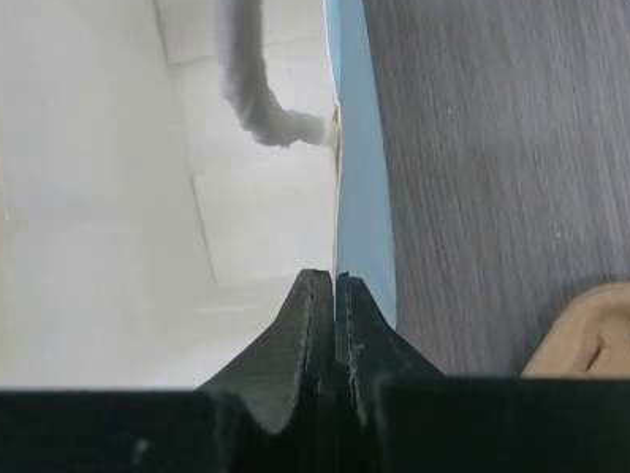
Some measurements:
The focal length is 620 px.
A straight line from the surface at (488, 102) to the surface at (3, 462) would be 34.5 cm long.
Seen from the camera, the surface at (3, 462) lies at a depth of 3.3 cm.
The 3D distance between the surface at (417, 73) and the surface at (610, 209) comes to 13.3 cm.
